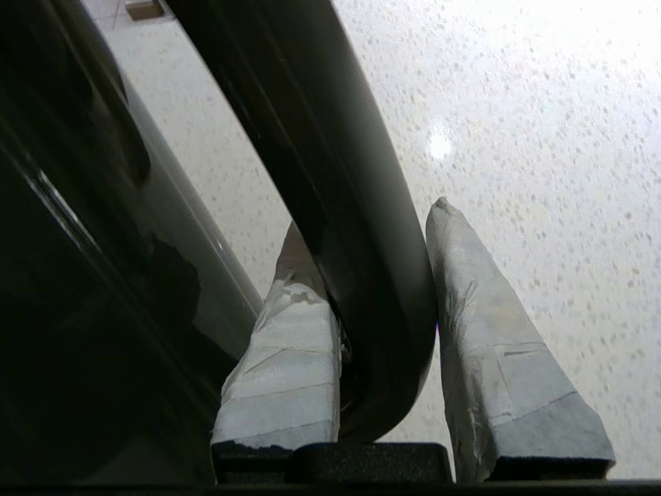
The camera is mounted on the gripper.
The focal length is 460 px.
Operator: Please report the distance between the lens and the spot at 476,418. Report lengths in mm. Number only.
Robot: 74
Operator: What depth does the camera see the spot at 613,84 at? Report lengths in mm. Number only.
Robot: 347
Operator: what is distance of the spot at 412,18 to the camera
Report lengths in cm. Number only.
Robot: 41.6
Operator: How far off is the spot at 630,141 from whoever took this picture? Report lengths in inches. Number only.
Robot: 12.8
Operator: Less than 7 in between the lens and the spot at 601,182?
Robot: no
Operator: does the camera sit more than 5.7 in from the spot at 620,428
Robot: yes
